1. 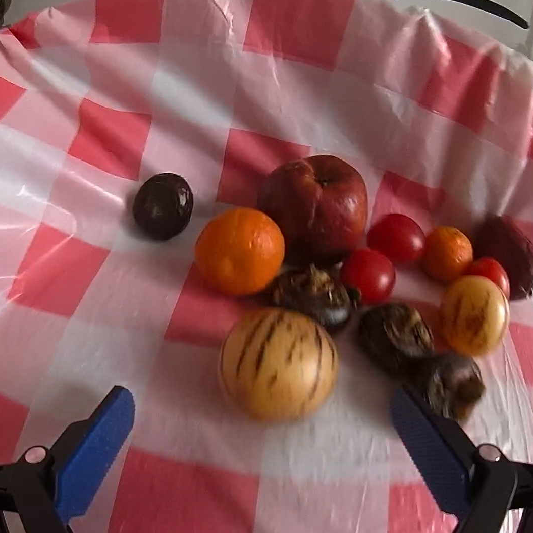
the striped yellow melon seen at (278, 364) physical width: 43 millimetres
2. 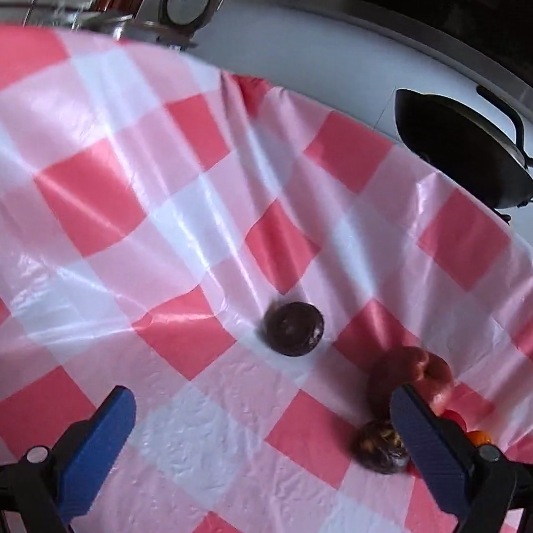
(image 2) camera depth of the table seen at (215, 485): 137 millimetres
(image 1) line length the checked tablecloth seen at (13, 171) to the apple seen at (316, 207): 183 millimetres
